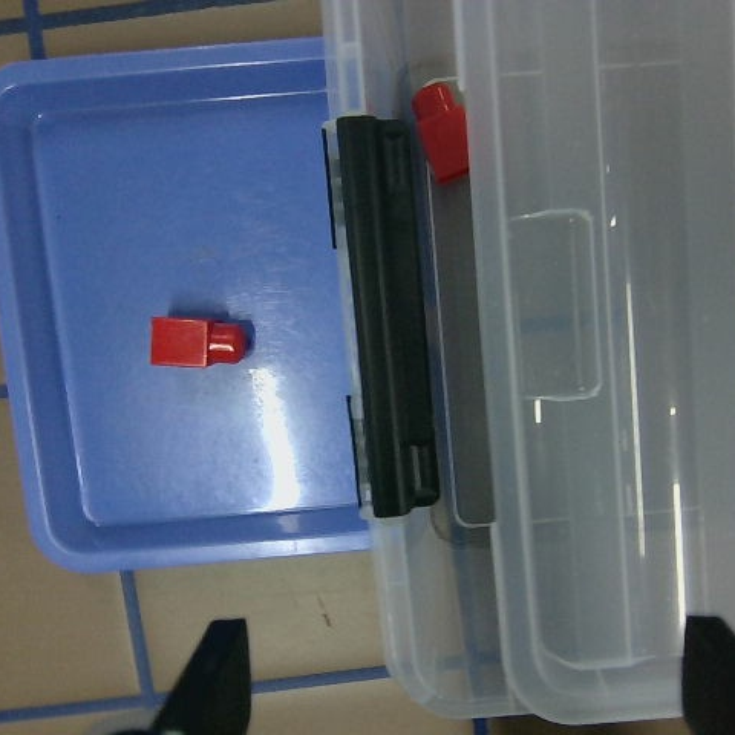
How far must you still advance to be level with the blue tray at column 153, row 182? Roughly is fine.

~33 centimetres

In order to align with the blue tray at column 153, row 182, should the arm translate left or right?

Left

